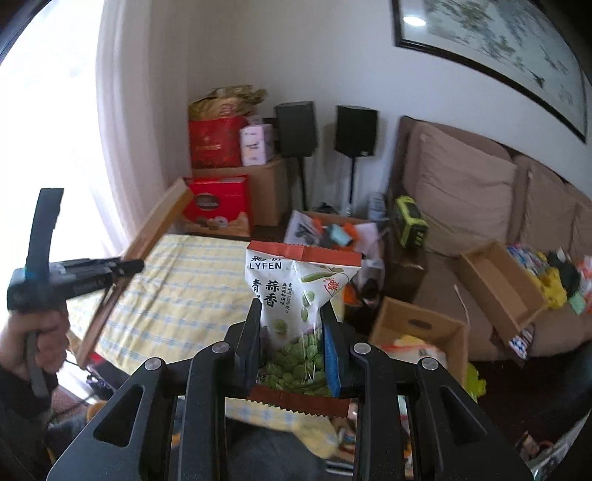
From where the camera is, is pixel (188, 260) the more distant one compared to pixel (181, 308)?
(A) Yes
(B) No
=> (A) Yes
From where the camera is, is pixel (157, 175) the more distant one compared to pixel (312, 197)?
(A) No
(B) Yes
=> (A) No
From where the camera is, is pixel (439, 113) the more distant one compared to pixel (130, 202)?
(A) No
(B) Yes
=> (B) Yes
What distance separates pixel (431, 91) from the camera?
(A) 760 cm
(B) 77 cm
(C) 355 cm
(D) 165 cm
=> (B) 77 cm
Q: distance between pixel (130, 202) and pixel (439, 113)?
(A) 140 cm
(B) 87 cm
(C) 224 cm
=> (A) 140 cm
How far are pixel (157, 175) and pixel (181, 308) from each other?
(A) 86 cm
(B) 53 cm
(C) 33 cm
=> (B) 53 cm
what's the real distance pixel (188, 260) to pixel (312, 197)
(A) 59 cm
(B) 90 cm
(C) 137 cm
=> (B) 90 cm
